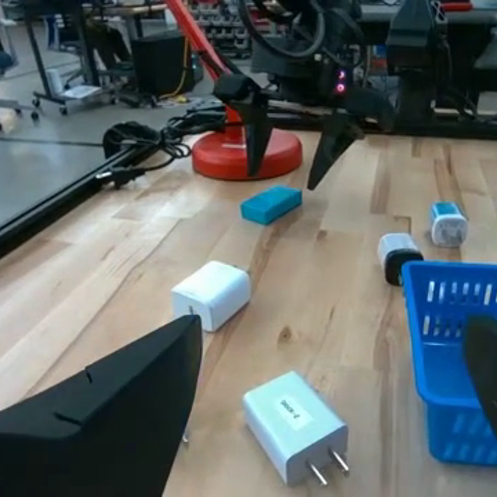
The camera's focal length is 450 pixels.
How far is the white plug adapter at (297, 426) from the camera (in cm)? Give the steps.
Real span ≈ 5.1 cm
Endpoints: (268, 381), (323, 467)
Apparent span = √((323 - 268)² + (467 - 381)²) = 102 px
Distance from the camera = focal length · real span / apparent span = 450 · 5.1 / 102 = 22.5 cm
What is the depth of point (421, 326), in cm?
29.3
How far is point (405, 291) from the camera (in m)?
0.253
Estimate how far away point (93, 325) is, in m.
0.320
